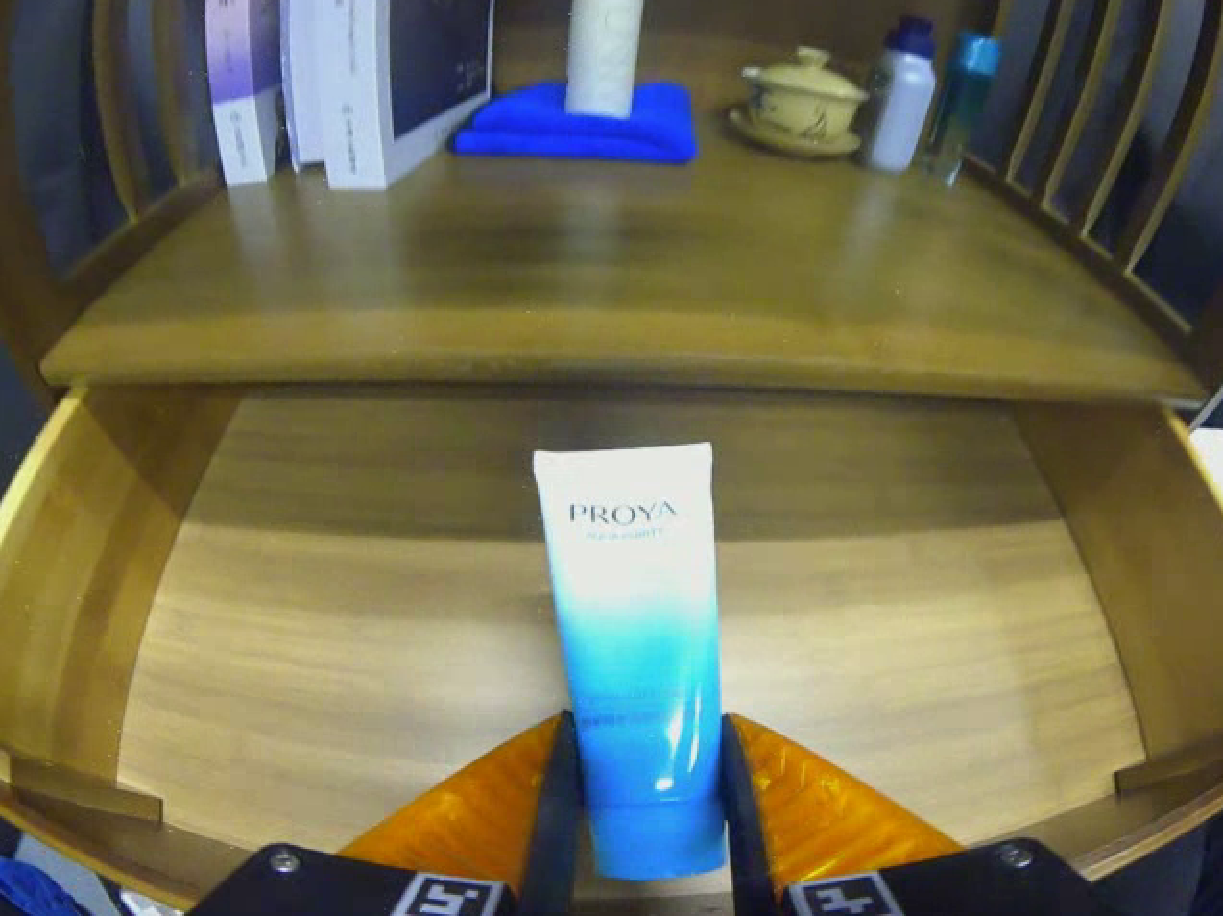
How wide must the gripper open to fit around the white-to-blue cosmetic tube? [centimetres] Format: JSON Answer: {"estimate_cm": 3}
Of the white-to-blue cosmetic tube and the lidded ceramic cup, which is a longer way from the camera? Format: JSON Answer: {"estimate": "lidded ceramic cup"}
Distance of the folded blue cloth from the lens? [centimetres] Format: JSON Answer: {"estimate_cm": 31}
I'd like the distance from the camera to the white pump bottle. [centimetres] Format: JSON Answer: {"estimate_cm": 27}
